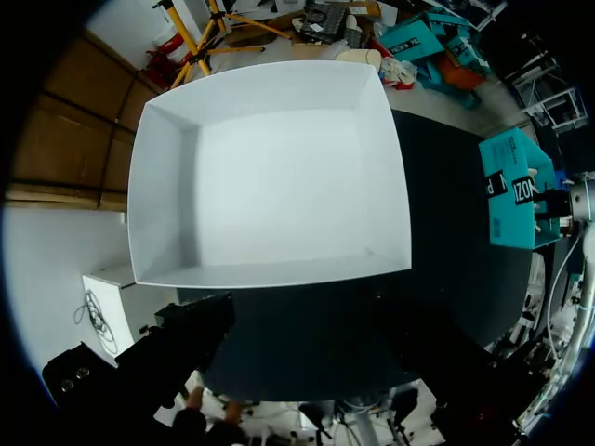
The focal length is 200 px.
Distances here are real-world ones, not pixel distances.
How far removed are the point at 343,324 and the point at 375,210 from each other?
0.226 metres

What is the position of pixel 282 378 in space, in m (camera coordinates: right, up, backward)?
(-0.047, -0.342, -0.349)

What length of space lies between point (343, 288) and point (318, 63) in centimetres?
37.7

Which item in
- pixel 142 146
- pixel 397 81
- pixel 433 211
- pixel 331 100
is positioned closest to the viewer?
pixel 142 146

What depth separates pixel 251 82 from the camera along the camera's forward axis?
0.235 meters

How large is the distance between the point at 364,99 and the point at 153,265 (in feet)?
1.483

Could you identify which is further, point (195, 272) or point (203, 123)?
point (203, 123)

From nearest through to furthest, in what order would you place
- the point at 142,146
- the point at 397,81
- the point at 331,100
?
the point at 142,146 → the point at 331,100 → the point at 397,81

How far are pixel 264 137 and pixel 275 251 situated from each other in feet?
0.700

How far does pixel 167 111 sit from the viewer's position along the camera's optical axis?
24.6cm

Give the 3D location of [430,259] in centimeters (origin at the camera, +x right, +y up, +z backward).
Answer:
(27.1, -6.7, -34.9)

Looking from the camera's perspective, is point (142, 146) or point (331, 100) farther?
point (331, 100)

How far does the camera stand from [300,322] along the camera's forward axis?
1.139ft

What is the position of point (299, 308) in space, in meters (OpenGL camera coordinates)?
(-0.005, -0.149, -0.347)

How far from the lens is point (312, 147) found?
1.122 feet

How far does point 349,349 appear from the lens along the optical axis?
1.147ft

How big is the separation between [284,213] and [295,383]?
38.4cm

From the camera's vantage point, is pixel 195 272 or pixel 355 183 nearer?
pixel 195 272

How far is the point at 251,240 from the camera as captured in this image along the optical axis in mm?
344

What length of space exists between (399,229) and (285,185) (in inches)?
8.10

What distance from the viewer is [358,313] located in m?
0.348

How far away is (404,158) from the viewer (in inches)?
13.64

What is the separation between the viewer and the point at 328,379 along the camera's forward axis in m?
0.350
